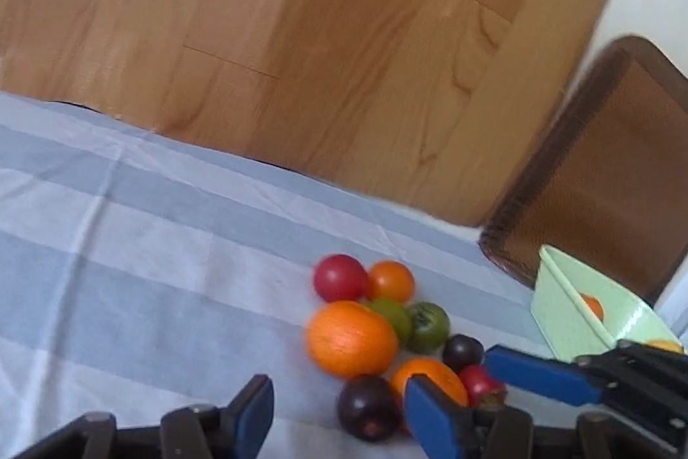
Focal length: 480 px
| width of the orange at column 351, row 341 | 4.0cm |
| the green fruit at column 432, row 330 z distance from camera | 25.3cm |
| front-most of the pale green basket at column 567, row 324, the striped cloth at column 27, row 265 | the striped cloth |
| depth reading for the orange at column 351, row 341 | 19.9cm |
